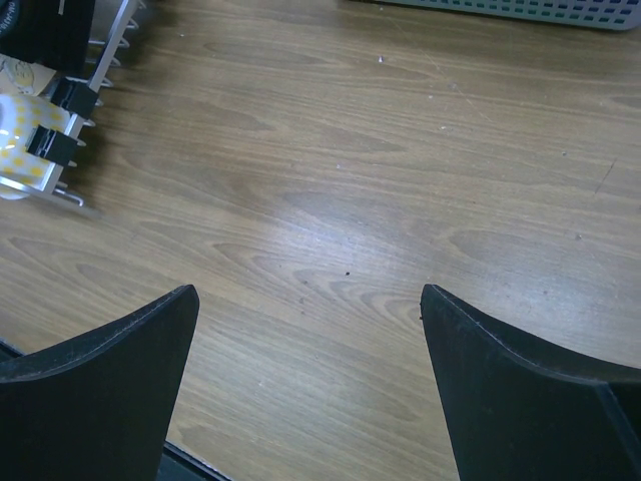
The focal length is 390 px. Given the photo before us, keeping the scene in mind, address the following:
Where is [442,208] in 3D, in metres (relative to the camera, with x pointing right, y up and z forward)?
(0.100, 0.028, 0.329)

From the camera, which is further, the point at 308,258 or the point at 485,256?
the point at 308,258

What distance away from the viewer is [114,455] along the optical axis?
91mm

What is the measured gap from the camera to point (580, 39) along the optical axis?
1.063 ft

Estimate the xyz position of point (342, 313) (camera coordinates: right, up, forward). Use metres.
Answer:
(0.016, -0.060, 0.336)

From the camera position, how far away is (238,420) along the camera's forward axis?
344mm

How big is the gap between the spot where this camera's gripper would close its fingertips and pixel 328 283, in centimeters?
19.8

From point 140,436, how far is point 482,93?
35.2 cm

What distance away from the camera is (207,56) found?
443mm

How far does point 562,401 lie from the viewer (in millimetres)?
61

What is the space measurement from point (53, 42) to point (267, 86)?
0.646 ft

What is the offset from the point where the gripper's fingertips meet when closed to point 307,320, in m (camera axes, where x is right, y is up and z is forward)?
(-0.007, -0.048, 0.195)

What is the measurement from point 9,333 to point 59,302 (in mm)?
78

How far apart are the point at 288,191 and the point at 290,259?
6.5 cm

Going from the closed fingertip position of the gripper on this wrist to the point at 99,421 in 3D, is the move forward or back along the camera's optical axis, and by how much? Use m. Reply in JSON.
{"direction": "back", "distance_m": 0.064}

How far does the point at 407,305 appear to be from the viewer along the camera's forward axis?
1.056 ft

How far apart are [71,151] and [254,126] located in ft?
0.607

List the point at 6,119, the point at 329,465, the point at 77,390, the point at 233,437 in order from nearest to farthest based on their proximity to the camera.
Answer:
the point at 77,390
the point at 329,465
the point at 233,437
the point at 6,119

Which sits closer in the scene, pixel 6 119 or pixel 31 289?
pixel 6 119

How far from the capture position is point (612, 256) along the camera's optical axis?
28.5cm

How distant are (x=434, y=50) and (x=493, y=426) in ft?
1.174

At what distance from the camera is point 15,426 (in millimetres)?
62

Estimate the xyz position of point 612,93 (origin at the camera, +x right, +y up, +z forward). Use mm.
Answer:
(230, 118, 308)

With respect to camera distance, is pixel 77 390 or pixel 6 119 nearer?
pixel 77 390

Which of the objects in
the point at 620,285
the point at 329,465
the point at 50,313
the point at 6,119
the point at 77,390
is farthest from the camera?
the point at 50,313

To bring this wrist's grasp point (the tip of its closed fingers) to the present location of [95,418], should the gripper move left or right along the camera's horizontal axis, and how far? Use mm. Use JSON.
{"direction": "left", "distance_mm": 43}

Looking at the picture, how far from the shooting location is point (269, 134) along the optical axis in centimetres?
39.6
